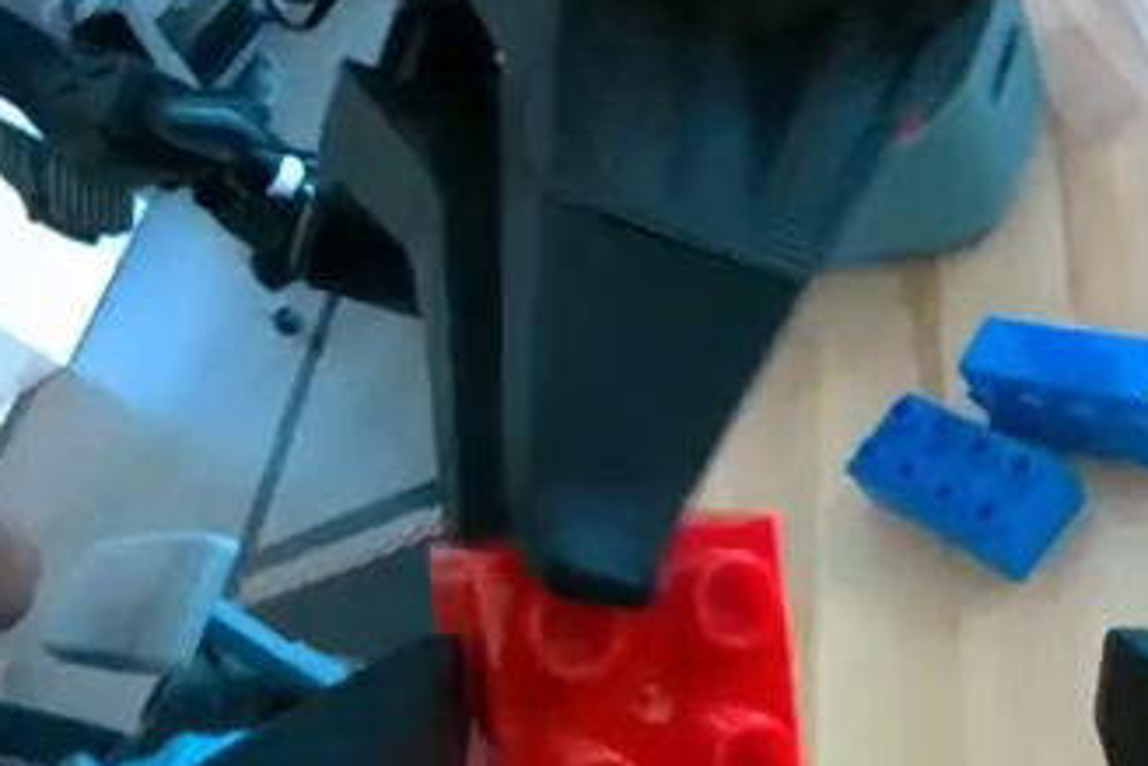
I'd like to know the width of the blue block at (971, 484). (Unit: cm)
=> 3.1cm
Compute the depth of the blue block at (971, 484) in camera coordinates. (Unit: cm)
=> 31.7cm
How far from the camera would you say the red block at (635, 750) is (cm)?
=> 10.5cm
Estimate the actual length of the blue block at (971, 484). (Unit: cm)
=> 6.3cm
